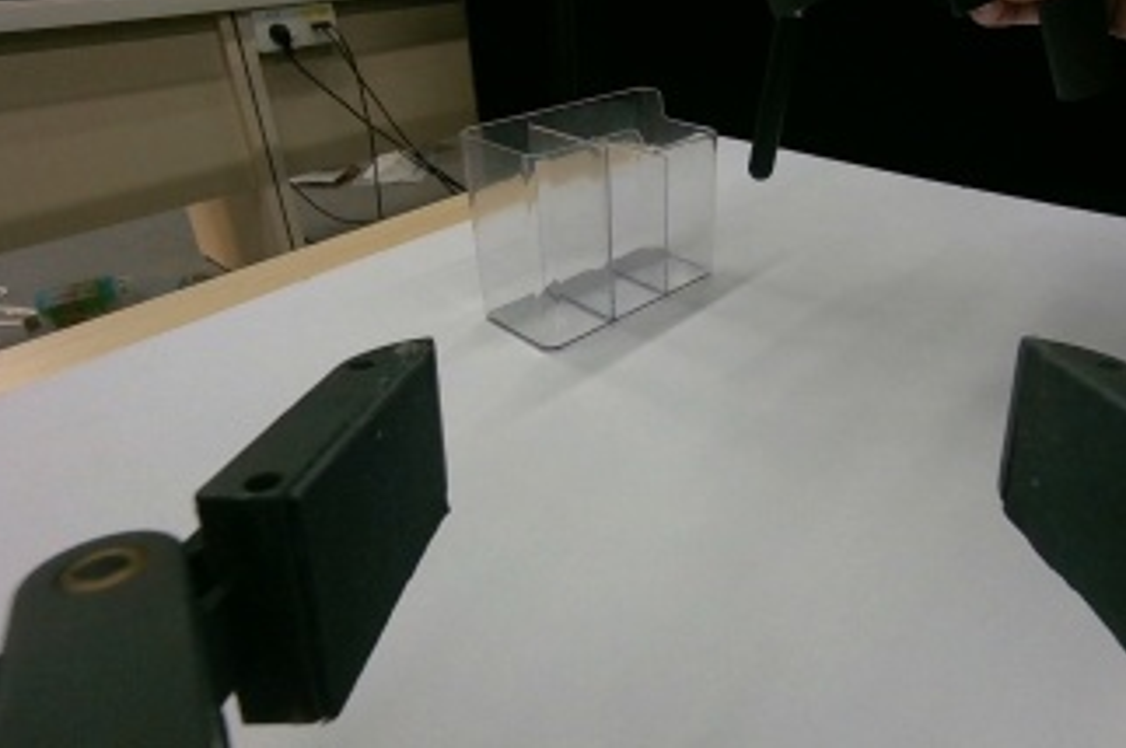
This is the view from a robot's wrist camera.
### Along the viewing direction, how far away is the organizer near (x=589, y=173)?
35 centimetres

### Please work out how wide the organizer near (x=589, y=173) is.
13 centimetres

